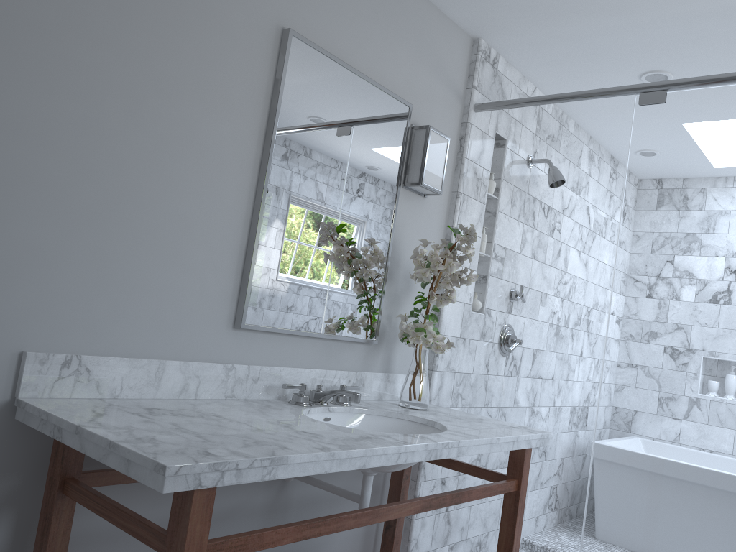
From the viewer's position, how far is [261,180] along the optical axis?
202 cm

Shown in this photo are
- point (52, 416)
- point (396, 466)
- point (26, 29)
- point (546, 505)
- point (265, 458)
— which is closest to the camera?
point (265, 458)

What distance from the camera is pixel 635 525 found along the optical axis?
16.3 feet

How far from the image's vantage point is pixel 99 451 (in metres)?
1.25

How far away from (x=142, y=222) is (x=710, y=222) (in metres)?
6.39

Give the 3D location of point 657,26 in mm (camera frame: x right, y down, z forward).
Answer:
(1182, -1021, 2605)

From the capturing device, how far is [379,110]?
2.43 m

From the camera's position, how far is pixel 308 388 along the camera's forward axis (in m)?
2.24

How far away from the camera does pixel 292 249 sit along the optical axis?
213cm

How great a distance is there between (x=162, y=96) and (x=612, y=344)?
222 inches

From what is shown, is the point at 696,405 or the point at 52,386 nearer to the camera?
the point at 52,386

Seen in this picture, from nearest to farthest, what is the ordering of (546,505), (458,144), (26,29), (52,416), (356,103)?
(52,416) → (26,29) → (356,103) → (458,144) → (546,505)

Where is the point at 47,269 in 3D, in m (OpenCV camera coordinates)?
(-0.78, -0.02, 1.55)

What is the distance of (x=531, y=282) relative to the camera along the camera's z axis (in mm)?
6050

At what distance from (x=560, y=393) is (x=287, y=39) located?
457cm

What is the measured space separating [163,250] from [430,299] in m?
1.07

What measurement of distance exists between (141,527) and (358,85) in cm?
164

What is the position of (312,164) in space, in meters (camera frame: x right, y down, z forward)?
(-0.19, -0.38, 2.17)

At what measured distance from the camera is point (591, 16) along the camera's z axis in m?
2.60

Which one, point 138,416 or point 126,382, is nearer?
point 138,416

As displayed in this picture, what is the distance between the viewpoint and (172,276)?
1815 millimetres

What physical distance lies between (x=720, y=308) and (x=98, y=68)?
19.9ft

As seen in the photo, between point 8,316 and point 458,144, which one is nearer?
point 8,316
